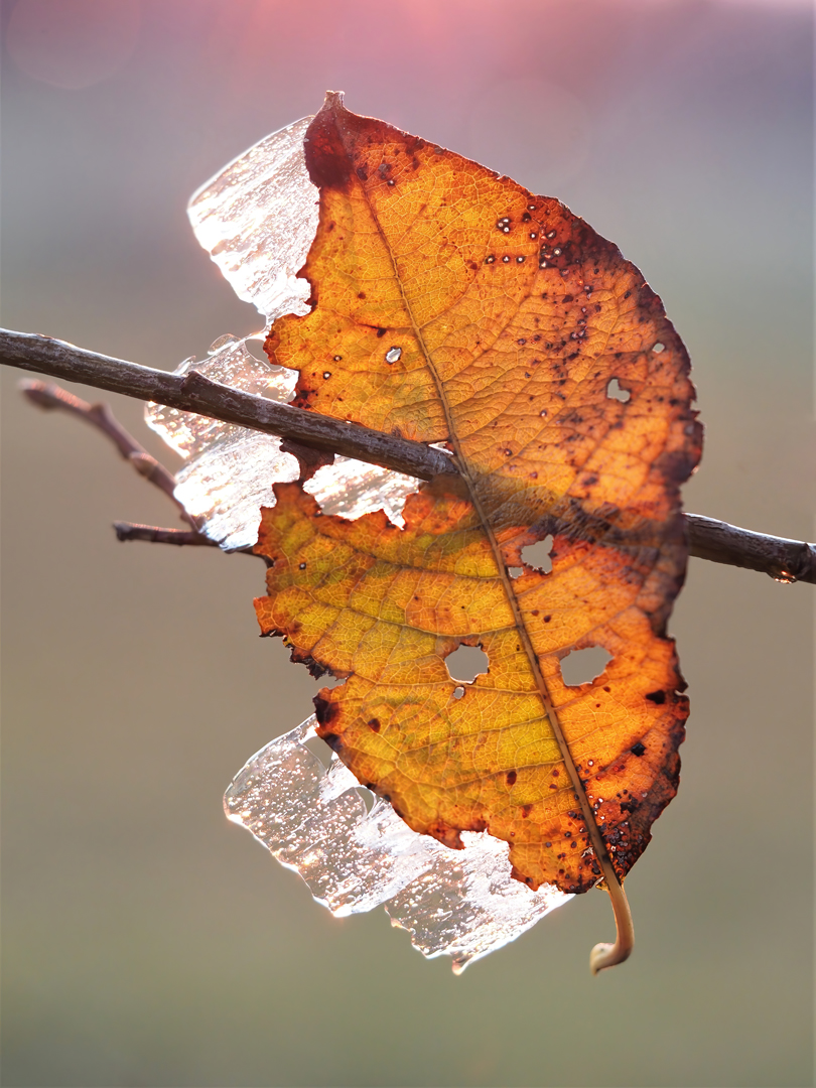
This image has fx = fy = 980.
How distant is the leaf stem at (x=623, y=936) from pixel (x=416, y=372)?
=> The distance of pixel (x=416, y=372) from the leaf stem at (x=623, y=936) is about 44 mm.
How distant is the orange leaf at (x=529, y=464) from the leaf midrib at (x=499, y=558)?
=> The distance of the leaf midrib at (x=499, y=558) from the orange leaf at (x=529, y=464) is about 7 mm.
How distant is pixel (x=638, y=612) from pixel (x=413, y=211)?
=> The distance of pixel (x=413, y=211) from pixel (x=638, y=612) is about 31 mm.
